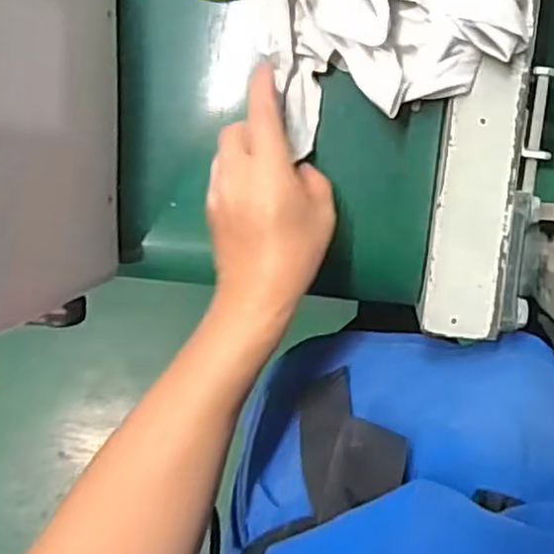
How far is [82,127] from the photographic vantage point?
39.6 centimetres

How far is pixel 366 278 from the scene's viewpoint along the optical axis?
0.443 metres

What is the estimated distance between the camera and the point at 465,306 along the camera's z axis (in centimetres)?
42.9

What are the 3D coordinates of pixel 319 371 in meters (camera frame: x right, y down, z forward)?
(0.031, 0.060, 0.474)

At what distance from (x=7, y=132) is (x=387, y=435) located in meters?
0.222

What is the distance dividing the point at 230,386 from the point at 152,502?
0.055 metres

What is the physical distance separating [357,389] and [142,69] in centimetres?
23.7

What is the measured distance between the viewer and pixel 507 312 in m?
0.431

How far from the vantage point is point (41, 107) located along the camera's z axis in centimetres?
34.5

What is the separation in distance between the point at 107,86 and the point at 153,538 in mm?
244

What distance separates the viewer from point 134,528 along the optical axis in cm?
32.7

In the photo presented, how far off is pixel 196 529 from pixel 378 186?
8.16 inches

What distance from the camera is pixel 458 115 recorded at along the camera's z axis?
1.324ft

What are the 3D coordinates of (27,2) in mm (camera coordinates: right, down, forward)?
(-112, -128, 327)

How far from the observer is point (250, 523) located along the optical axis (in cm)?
39.9

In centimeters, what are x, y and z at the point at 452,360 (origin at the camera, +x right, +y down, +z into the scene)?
(11.7, 5.5, 45.3)

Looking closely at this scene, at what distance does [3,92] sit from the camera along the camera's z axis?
314 millimetres
